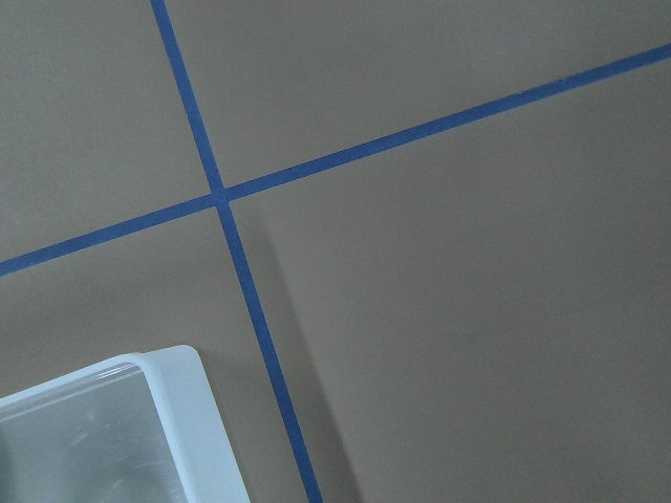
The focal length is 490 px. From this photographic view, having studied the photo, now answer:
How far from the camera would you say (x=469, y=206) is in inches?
14.02

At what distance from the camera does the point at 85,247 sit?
0.363 metres

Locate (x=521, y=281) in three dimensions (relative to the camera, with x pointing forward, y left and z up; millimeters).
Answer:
(353, -134, -20)

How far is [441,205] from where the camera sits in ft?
1.170

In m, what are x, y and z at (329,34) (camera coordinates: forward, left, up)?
(0.363, 0.005, 0.164)

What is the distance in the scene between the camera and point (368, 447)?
353 millimetres

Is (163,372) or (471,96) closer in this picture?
(163,372)

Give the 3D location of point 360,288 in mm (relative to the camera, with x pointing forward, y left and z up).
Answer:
(357, -18, -25)

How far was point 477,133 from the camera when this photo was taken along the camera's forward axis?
35.7 cm

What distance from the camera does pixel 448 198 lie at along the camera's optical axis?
35.7 cm

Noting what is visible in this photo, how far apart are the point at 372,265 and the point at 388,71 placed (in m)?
0.144

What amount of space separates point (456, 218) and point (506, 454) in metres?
0.174

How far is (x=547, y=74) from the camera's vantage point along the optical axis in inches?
14.07

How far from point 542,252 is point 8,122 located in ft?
1.345

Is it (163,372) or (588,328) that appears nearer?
(163,372)

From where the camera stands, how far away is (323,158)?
1.182 ft

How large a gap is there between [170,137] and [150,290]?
115 mm

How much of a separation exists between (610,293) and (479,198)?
0.381 feet

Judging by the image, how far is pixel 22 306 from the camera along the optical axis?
1.193 ft

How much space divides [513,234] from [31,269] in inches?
14.07

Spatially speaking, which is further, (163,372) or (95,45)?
(95,45)
